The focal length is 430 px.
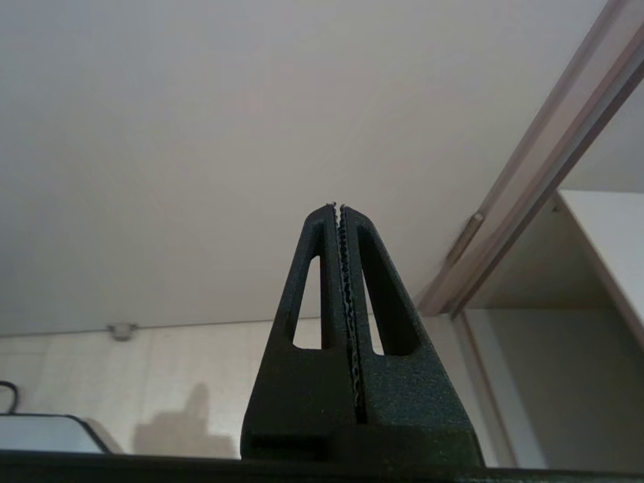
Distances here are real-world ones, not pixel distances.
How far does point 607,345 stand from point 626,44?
59.4 cm

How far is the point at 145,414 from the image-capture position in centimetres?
69.9

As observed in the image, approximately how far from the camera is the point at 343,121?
508mm

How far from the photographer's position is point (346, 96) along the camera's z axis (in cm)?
48.4

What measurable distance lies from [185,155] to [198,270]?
9.26 inches

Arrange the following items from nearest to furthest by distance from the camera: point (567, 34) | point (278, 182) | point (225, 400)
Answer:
point (567, 34)
point (278, 182)
point (225, 400)

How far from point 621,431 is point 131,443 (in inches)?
32.38

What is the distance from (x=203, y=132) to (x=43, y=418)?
38.6cm

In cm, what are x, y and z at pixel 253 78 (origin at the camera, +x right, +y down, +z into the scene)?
(-7.3, -17.2, 45.3)

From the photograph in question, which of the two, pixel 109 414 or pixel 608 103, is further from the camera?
pixel 109 414

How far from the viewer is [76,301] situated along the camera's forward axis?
0.71m

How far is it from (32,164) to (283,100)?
1.017ft

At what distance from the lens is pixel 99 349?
75.2 cm

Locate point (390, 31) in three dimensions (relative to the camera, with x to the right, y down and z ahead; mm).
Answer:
(67, -209, 434)

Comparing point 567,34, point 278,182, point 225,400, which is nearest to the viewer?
point 567,34

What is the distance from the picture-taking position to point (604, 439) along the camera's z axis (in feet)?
2.49

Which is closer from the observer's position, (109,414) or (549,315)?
(109,414)

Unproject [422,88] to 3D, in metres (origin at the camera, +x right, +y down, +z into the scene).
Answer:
(0.110, -0.170, 0.489)

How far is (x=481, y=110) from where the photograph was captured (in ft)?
1.72

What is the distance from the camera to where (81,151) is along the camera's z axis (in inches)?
19.33

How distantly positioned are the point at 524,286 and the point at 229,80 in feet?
2.05

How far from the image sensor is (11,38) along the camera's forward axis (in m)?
0.39
